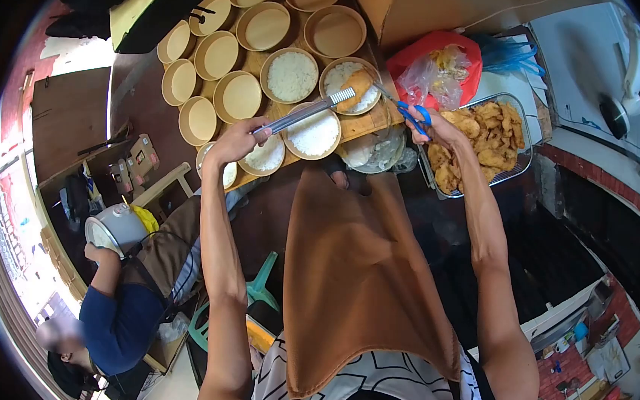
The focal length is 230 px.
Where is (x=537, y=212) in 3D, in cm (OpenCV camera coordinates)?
(162.6, 6.8, 116.1)

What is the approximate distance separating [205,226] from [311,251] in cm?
21.1

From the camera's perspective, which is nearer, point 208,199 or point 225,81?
point 208,199

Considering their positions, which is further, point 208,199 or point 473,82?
point 473,82

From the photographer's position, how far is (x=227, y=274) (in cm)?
36.5

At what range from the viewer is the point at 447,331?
0.734ft

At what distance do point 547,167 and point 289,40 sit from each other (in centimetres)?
168.5

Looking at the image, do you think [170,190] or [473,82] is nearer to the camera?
[473,82]

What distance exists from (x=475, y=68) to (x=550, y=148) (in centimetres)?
116.0

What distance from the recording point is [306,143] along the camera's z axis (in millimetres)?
592

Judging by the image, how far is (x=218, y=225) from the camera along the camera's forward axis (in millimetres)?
365

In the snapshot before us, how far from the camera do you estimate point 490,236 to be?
1.095ft

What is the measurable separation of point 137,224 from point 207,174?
1013 millimetres

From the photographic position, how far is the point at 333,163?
128.1 centimetres

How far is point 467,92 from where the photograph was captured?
53.5 centimetres

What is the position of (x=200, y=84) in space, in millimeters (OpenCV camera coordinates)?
(-357, -340, 554)

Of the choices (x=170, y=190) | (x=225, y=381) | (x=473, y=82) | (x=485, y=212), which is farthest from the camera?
(x=170, y=190)

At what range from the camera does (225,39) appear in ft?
1.558

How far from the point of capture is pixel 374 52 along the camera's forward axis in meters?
0.475

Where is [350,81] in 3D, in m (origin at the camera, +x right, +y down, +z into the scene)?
(0.062, -0.266, 0.467)

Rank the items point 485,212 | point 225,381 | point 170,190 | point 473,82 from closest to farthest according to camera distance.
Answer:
point 225,381
point 485,212
point 473,82
point 170,190

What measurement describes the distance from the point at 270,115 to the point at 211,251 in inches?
15.47

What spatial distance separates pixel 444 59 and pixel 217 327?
76.3 centimetres
